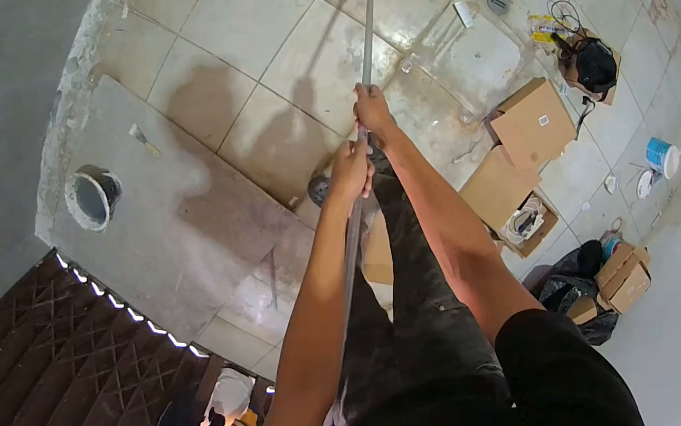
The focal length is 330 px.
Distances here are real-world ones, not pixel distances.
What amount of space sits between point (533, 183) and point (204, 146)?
54.48 inches

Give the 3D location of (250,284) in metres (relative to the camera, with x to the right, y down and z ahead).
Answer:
(-0.439, 0.352, 1.526)

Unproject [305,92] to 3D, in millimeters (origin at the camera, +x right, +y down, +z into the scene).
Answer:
(-120, -444, 1133)

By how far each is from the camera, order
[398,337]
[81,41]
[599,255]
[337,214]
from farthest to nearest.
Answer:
[599,255]
[81,41]
[398,337]
[337,214]

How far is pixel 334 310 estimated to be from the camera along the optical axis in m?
0.385

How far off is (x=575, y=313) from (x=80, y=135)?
2571 mm

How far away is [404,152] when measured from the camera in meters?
0.478

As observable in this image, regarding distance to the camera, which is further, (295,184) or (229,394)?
(229,394)

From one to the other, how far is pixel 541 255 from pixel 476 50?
39.74 inches

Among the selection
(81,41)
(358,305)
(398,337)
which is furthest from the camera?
(81,41)

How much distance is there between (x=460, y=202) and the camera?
40.5 centimetres

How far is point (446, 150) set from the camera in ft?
4.019

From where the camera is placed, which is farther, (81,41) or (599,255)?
(599,255)

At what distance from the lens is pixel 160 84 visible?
1.086 meters

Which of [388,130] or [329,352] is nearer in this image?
[329,352]

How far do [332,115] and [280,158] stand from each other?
0.266m

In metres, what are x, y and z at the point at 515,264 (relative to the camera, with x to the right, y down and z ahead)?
(0.862, 0.249, 1.412)

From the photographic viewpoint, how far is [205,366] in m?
1.650

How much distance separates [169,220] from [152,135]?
0.421 meters

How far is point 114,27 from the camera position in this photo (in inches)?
37.39

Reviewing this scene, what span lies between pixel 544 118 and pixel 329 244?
104.9 centimetres

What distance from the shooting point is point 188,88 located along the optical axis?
110.7cm

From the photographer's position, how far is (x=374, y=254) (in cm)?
143.8
